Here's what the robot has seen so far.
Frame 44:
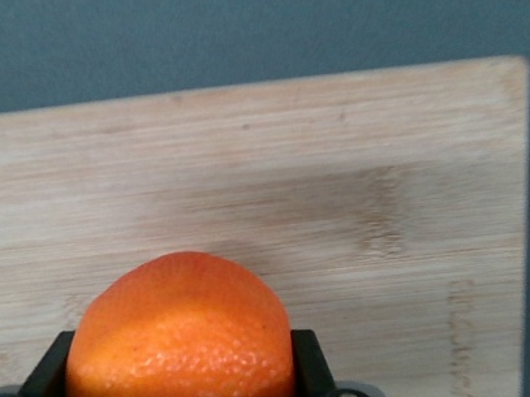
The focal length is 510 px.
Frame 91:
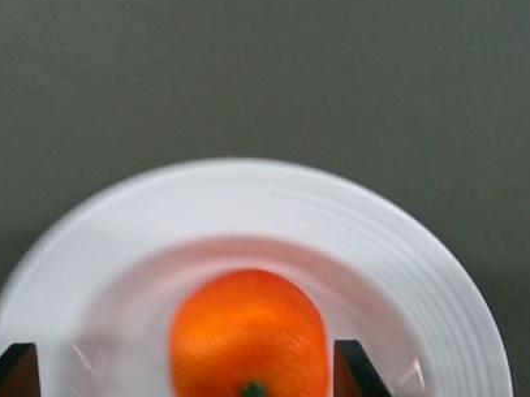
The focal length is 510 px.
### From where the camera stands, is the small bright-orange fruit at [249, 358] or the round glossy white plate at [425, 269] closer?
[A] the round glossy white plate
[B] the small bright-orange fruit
B

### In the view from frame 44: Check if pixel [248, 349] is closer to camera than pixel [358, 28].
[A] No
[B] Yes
B

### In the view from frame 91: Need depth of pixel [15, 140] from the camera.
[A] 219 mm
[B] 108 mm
A

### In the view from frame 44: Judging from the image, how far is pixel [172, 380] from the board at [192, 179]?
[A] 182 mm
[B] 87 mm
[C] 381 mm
B

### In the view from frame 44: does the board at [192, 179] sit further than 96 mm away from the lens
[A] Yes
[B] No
A

